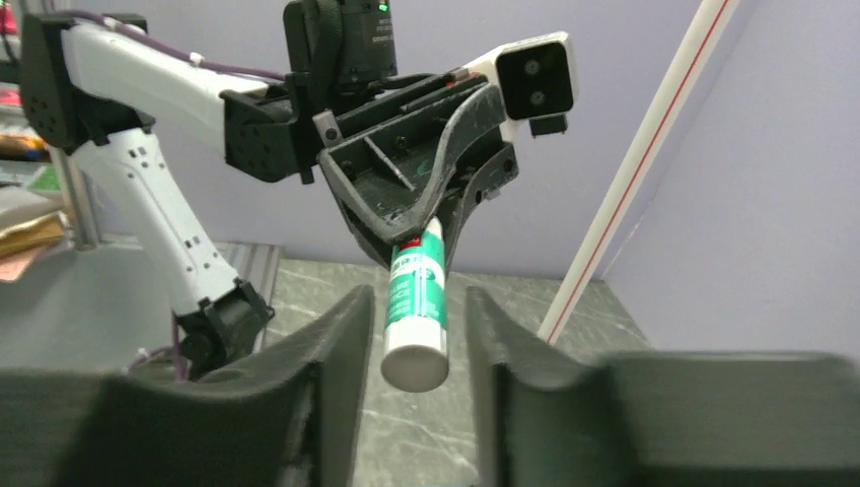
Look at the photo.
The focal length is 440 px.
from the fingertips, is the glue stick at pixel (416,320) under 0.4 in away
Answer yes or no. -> No.
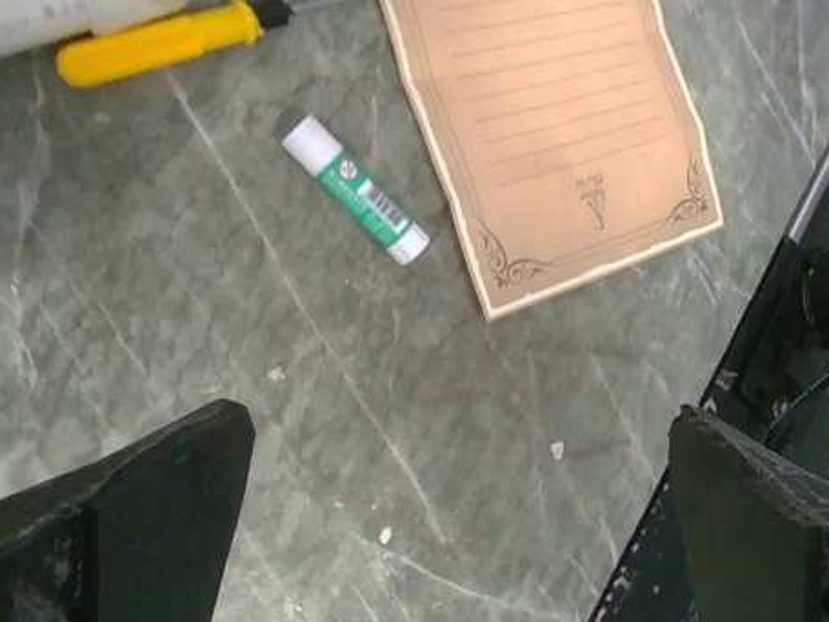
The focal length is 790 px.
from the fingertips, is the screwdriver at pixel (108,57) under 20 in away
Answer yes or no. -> Yes.
